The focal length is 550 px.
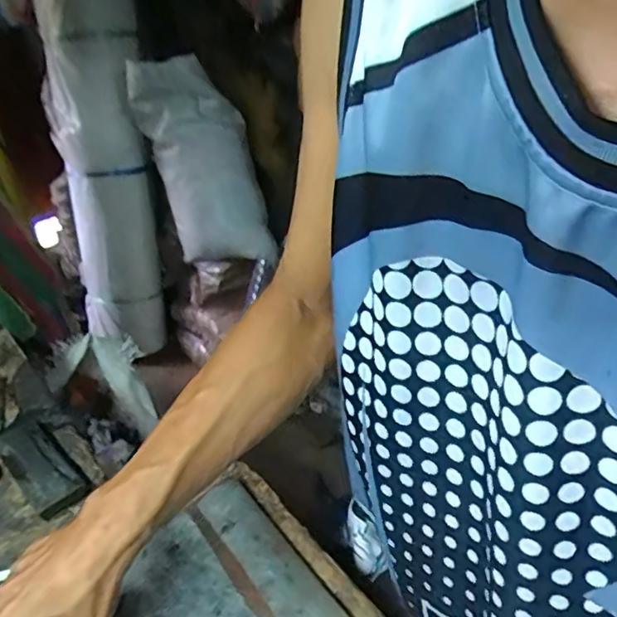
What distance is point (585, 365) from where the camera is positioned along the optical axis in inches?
8.16

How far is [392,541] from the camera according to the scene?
13.93 inches

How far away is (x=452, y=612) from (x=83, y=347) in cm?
91.5

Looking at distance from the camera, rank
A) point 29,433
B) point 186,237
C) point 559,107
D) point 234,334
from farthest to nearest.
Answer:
point 186,237 > point 29,433 > point 234,334 > point 559,107

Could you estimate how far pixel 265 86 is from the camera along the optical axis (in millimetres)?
1904

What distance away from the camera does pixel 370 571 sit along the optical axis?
1.609ft

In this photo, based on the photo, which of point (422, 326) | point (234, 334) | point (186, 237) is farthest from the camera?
point (186, 237)

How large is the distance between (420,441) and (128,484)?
206 millimetres

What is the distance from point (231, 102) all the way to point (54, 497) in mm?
1560

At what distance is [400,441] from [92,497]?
0.223m

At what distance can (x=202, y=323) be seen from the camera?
6.594 feet

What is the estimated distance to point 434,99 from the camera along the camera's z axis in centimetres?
22.0

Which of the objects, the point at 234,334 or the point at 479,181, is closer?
the point at 479,181

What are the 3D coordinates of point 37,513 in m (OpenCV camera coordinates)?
(-0.275, 0.208, 0.560)

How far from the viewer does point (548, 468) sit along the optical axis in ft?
0.753

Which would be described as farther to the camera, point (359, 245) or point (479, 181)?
point (359, 245)

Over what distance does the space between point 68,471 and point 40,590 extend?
26.8cm

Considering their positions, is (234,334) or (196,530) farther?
(196,530)

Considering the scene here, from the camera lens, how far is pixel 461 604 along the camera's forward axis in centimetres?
32.5

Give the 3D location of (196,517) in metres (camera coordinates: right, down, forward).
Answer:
(-0.099, 0.184, 0.487)

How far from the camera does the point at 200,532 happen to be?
0.482 metres

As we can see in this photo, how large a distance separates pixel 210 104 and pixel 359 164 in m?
1.675

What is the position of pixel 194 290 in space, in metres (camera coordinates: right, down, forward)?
(-0.408, -0.064, 1.974)
